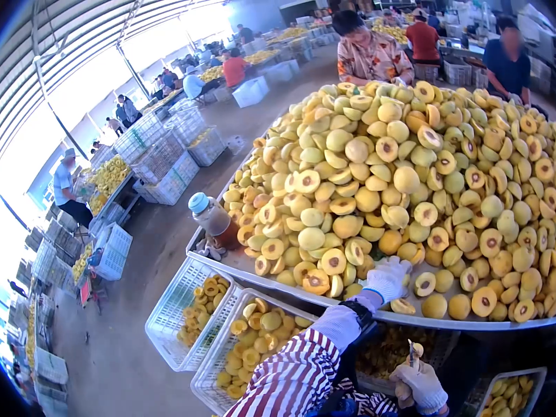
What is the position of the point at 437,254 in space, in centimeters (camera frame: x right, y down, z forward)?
(42.8, 12.8, 45.2)

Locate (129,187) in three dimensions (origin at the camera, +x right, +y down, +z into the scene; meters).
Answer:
(-2.034, -0.275, 2.398)

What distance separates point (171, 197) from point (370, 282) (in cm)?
197.1

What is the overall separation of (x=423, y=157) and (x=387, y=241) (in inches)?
9.78

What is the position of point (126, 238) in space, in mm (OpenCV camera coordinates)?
(-1572, 312, 1790)

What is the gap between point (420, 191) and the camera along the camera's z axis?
48.1 centimetres

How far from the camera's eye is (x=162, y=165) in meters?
1.769

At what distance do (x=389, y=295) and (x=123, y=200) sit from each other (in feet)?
10.144

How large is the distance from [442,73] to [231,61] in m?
3.048

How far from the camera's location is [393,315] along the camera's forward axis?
392mm

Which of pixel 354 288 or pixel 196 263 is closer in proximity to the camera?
pixel 354 288

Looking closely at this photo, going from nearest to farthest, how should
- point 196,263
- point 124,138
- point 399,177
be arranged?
point 399,177
point 196,263
point 124,138

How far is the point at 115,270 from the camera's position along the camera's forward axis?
4.926 feet

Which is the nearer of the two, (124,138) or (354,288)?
(354,288)

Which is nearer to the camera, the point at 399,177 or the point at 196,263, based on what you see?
the point at 399,177

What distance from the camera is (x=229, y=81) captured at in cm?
273.8

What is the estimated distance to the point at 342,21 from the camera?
817 mm

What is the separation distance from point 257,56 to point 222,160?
9.720 feet

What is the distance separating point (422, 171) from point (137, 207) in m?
2.842

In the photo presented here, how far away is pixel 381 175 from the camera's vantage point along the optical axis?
0.510 m

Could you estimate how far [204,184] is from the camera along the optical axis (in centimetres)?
195.7

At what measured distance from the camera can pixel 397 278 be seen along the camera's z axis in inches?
16.09

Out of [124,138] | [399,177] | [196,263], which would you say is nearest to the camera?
[399,177]
